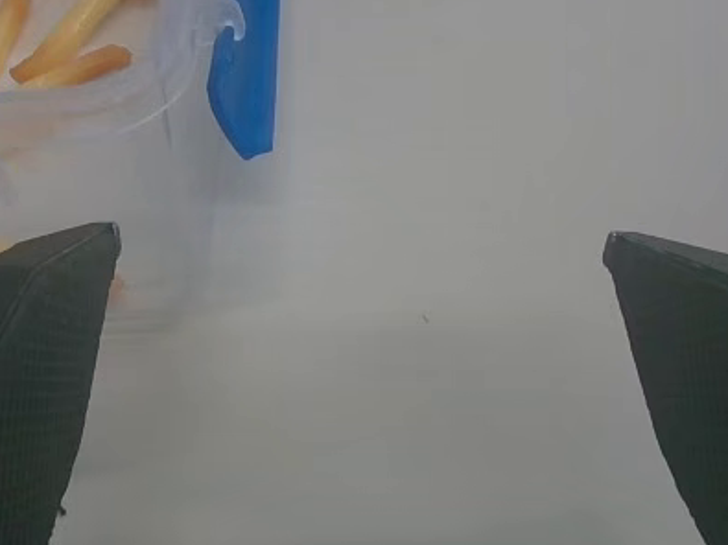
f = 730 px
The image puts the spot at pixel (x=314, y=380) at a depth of 145 mm.
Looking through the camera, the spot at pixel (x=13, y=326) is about 67 mm away.
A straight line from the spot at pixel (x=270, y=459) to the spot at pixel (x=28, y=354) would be 70 mm long.
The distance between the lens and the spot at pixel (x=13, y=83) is 210 mm.
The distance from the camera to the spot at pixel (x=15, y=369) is 68 mm.
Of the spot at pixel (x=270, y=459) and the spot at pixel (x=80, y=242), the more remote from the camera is the spot at pixel (x=270, y=459).
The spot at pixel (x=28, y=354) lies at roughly 70 mm from the camera.
